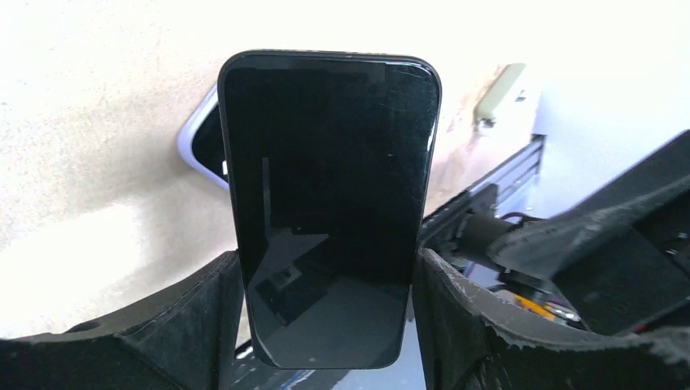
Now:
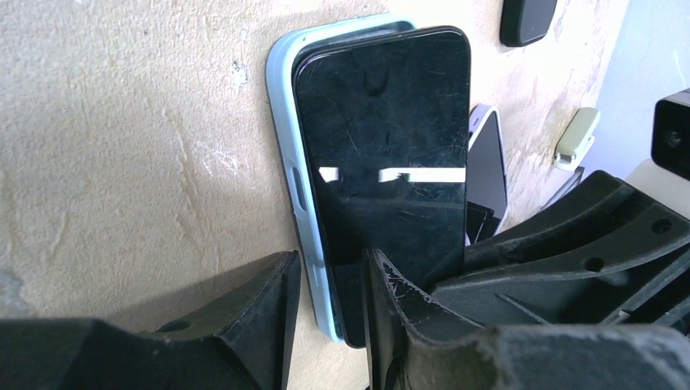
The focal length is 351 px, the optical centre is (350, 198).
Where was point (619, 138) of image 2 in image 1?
[576, 99]
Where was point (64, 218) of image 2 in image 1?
out of view
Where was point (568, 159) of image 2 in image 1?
[489, 123]
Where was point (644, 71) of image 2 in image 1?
[595, 18]
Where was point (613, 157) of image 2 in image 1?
[573, 121]
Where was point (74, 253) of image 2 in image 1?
out of view
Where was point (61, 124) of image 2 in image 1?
out of view
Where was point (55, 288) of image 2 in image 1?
out of view
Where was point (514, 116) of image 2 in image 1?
hidden
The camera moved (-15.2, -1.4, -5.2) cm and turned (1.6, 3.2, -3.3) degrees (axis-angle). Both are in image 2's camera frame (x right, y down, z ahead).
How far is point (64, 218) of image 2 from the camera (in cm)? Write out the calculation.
Match in image 1: out of view, so can't triangulate
Estimated depth ≈ 8.6 cm
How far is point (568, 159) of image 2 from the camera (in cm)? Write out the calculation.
Match in image 1: (489, 123)
Lens distortion: small
With the camera's turn undone = (489, 123) rotated by (-1.6, -3.2, 3.3) degrees = (470, 142)
Parallax in x = 470 - 568 = -98 px
Pixels from centre = 470 - 350 = 120 px
Depth = (focal length × move right - pixels from centre × move ahead) / parallax = (351 × (-15.2) - 120 × (-5.2)) / (-98) = (-5335.2 - (-624)) / (-98) = -4711.2 / (-98) = 48.1 cm
